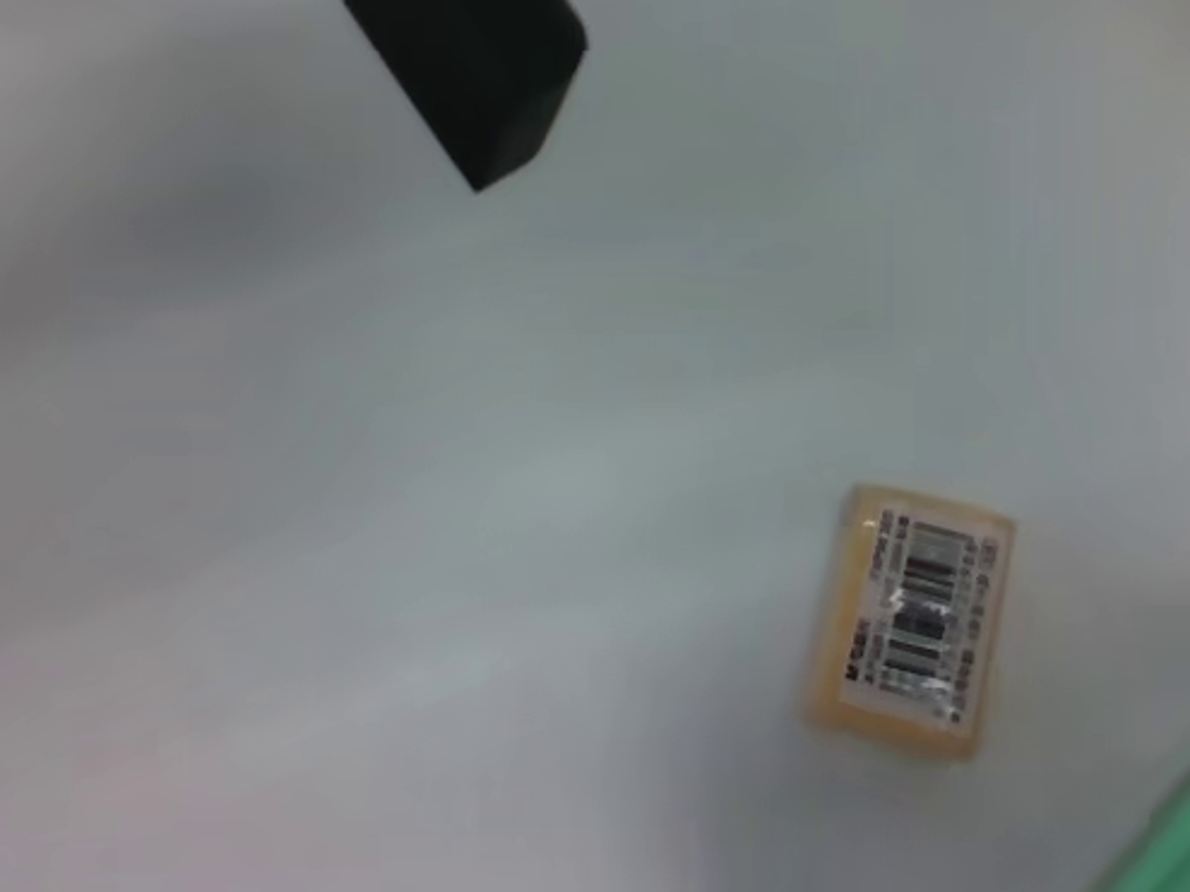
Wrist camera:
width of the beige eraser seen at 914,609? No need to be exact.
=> ~2 centimetres
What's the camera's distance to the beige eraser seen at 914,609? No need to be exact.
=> ~19 centimetres
